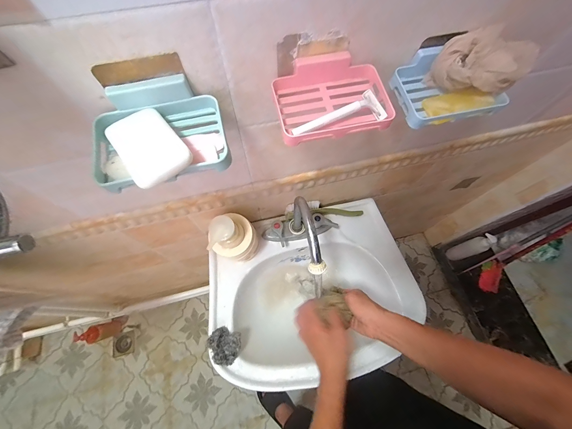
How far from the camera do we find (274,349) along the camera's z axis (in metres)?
0.62

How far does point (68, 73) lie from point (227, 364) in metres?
0.53

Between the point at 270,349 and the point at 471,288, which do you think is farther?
the point at 471,288

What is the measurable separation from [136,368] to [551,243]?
1.98m

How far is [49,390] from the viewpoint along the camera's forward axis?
1.07m

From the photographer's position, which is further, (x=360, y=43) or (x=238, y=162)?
(x=238, y=162)

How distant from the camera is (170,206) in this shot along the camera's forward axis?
46.5 cm

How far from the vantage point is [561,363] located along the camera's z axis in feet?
3.45

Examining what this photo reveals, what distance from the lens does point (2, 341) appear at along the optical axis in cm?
42.7

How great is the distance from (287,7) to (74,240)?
1.809 ft

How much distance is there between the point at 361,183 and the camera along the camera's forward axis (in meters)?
0.61

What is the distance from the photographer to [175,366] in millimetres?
1124

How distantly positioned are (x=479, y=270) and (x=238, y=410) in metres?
1.29

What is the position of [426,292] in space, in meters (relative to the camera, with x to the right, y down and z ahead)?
(0.716, 0.398, 1.248)

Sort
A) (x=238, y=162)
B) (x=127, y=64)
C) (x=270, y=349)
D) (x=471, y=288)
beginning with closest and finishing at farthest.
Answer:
(x=127, y=64)
(x=238, y=162)
(x=270, y=349)
(x=471, y=288)

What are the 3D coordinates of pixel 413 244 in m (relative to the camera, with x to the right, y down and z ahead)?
(0.720, 0.170, 1.383)

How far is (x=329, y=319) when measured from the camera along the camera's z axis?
43.6cm

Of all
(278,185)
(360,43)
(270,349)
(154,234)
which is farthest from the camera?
(270,349)

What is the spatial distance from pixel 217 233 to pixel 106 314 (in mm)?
926

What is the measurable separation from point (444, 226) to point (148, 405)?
158.5cm

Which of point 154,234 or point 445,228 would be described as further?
point 445,228

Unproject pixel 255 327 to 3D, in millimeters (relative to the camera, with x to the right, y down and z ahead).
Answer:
(-76, 285, 620)

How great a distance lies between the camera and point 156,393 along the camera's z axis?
110.1 centimetres
